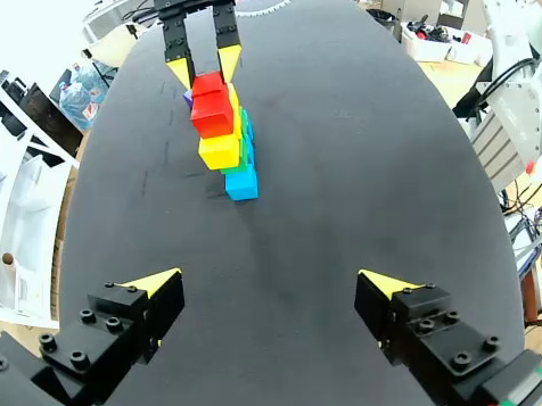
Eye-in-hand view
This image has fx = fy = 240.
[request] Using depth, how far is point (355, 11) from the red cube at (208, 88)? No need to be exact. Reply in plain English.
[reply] A string stretched from point (355, 11) to the red cube at (208, 88) would measure 54cm.
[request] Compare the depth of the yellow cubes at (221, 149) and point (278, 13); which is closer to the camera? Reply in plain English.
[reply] Comparing the yellow cubes at (221, 149) with point (278, 13), the nearer to the camera is the yellow cubes at (221, 149).
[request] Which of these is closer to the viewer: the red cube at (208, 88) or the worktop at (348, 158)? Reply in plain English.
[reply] Of the red cube at (208, 88) and the worktop at (348, 158), the one in front from the camera's view is the red cube.
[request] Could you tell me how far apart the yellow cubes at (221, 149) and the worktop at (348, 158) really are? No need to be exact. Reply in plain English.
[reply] The distance separating the yellow cubes at (221, 149) and the worktop at (348, 158) is roughly 16cm.
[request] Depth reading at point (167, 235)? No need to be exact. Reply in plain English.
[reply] The distance between the lens and point (167, 235) is 27cm.
